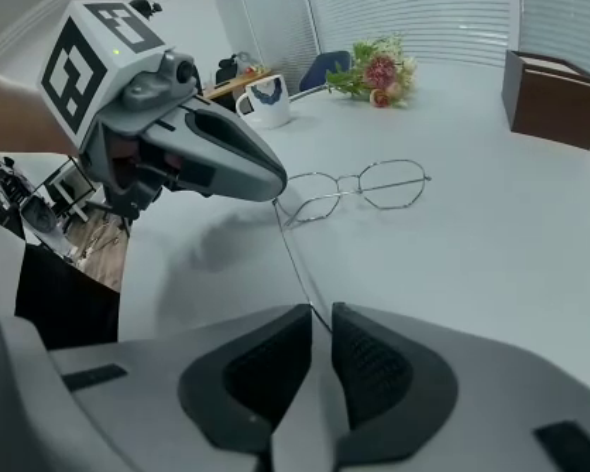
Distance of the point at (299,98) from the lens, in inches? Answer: 20.3 inches.
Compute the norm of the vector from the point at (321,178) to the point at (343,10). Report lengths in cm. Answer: 113.5 centimeters.
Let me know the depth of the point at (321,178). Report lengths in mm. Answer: 237 millimeters.
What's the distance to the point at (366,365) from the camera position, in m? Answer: 0.077 meters.
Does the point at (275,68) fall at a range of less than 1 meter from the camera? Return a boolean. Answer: False
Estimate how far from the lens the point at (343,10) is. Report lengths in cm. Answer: 68.1 centimeters.
